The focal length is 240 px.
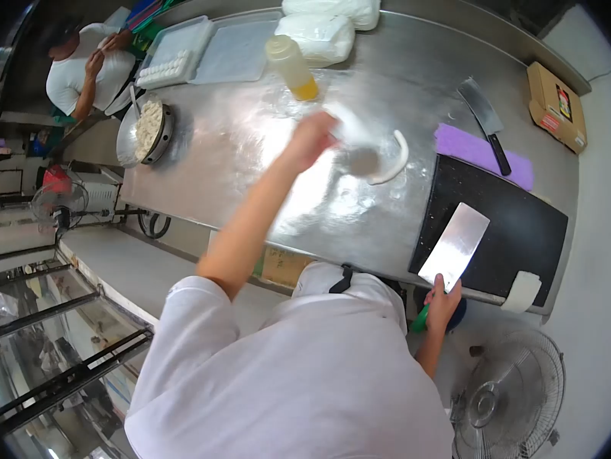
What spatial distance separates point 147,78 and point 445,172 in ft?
3.569

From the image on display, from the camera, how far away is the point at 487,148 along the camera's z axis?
0.462 meters

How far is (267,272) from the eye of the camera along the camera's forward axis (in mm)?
1517

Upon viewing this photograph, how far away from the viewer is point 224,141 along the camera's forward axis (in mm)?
651

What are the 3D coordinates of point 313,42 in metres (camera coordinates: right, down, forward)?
(0.019, -0.476, 0.458)

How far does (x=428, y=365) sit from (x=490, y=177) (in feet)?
1.596

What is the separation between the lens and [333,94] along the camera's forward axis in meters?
0.551

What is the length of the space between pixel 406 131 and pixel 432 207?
206 mm

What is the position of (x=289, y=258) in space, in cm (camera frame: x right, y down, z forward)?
(-10.0, 17.7, 143.4)

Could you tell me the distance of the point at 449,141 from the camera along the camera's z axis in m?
0.497

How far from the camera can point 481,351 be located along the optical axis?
711 mm

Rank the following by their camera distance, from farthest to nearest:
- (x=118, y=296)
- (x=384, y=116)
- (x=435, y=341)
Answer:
1. (x=118, y=296)
2. (x=384, y=116)
3. (x=435, y=341)

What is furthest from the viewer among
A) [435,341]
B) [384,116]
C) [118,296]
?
[118,296]

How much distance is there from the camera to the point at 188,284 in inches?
10.70

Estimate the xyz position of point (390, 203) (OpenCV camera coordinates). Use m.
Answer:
(0.214, -0.066, 0.565)

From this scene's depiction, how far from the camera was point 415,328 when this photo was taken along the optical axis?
48.7 centimetres

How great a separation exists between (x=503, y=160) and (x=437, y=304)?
17.06 inches

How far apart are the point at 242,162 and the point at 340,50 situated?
41.6 cm

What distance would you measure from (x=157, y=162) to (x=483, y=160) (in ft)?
3.454

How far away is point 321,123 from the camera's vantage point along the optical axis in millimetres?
338

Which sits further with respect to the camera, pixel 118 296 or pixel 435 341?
pixel 118 296

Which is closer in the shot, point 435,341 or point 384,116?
point 435,341
